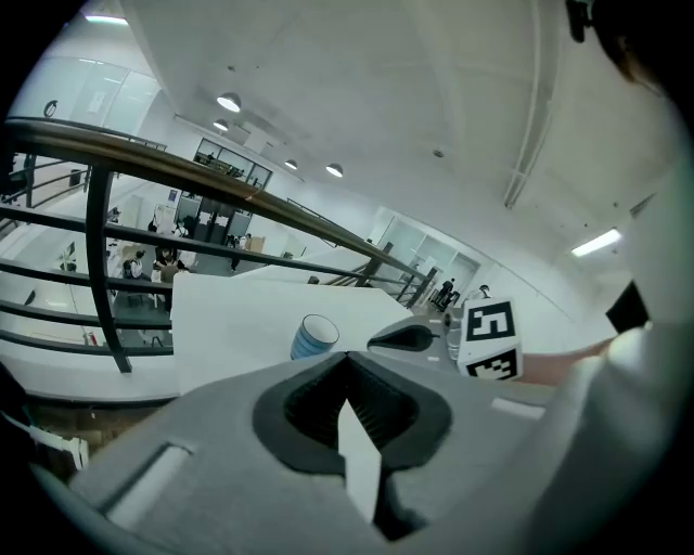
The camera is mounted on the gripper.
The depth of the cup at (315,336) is 0.9 ft.
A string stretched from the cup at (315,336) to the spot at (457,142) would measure 13.0 ft.
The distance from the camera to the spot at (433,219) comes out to 12.4 ft.
